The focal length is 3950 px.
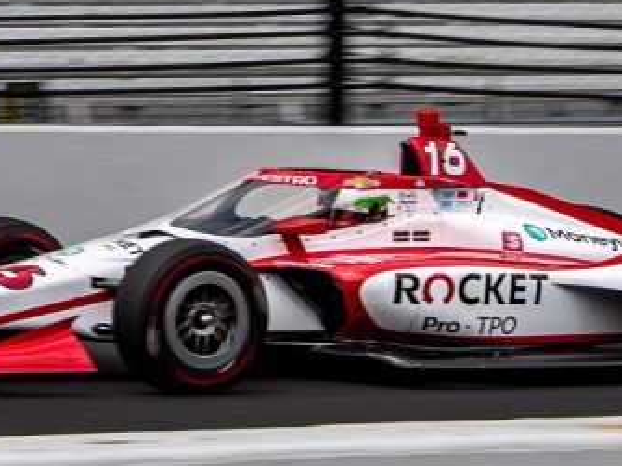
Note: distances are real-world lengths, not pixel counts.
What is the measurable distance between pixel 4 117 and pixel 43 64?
1.91ft

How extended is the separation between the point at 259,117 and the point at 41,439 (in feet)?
37.8

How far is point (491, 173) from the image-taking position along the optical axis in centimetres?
1841

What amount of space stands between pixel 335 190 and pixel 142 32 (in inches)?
176

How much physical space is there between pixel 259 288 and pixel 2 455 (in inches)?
276

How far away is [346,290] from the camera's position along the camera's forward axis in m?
14.3

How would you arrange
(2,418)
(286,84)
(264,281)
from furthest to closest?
1. (286,84)
2. (264,281)
3. (2,418)

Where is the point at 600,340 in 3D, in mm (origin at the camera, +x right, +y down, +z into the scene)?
(1105, 411, 15048)

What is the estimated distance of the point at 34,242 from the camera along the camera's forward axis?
15.6 metres

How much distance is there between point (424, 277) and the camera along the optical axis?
571 inches

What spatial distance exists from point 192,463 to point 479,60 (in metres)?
12.9

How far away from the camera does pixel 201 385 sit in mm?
13423

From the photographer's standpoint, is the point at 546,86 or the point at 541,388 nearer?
the point at 541,388

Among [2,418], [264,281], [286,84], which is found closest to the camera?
[2,418]

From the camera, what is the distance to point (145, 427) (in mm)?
11855

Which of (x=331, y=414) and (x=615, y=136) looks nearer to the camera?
(x=331, y=414)

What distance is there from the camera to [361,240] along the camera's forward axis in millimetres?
14929

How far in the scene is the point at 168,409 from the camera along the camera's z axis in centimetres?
1275

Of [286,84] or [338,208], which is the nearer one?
[338,208]

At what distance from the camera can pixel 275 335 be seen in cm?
1447

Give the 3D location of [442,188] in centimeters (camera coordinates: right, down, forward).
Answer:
(51, -17, 1539)

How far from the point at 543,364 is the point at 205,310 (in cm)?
145

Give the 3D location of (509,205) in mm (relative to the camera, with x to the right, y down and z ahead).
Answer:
(783, -110, 15539)
